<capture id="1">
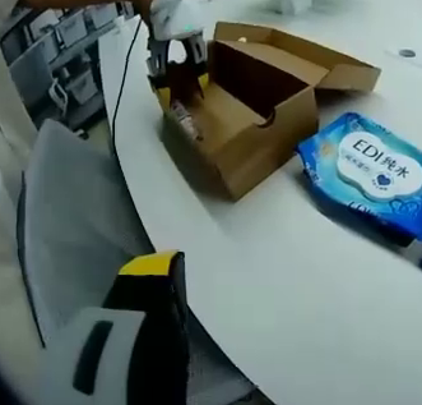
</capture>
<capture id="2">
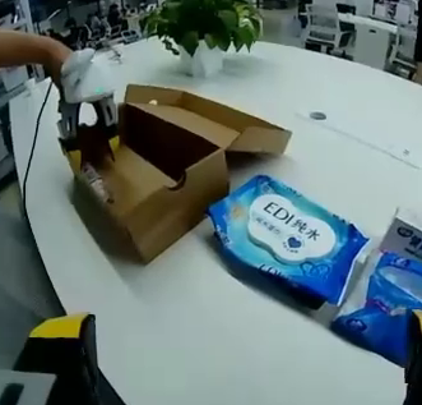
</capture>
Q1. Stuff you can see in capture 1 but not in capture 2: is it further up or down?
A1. Down.

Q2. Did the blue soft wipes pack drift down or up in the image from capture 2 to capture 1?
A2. Up.

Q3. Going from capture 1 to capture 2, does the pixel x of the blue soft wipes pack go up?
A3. No.

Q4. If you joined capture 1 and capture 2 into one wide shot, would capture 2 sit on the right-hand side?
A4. Yes.

